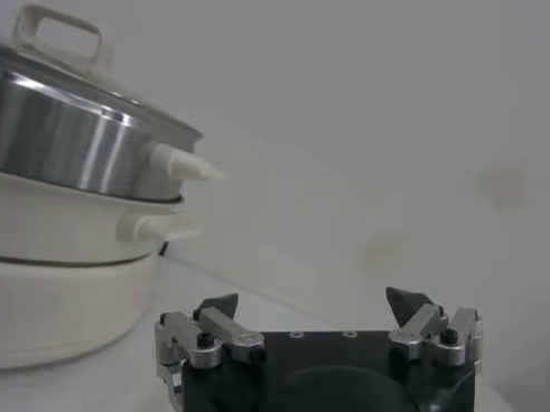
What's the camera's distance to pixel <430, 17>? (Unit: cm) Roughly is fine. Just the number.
59
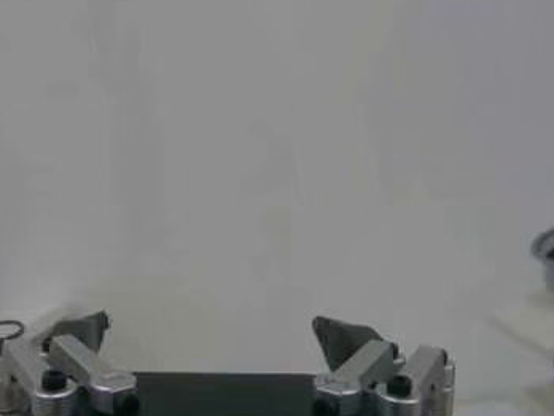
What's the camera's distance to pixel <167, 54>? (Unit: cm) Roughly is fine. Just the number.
64
